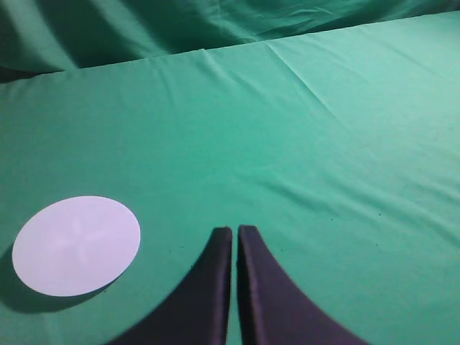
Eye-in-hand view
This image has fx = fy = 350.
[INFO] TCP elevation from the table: 20cm
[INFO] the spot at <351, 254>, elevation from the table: 0cm
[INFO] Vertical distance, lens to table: 30cm
